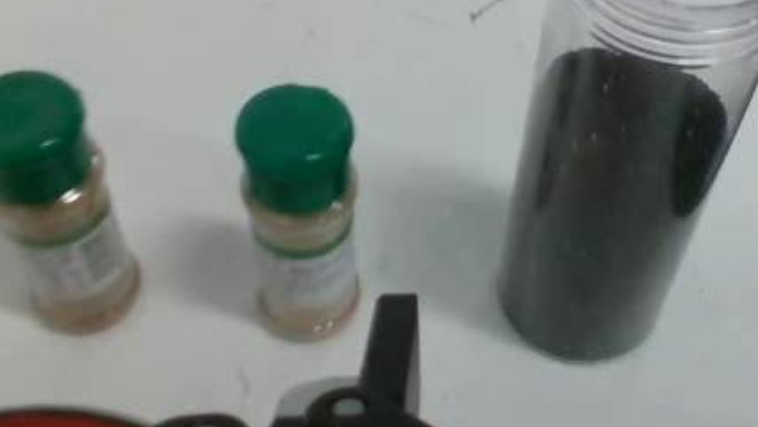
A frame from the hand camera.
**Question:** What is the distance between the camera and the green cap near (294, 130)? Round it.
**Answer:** Approximately 0.33 m.

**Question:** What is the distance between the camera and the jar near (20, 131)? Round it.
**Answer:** Approximately 0.32 m.

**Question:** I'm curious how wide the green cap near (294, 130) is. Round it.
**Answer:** It's about 0.03 m across.

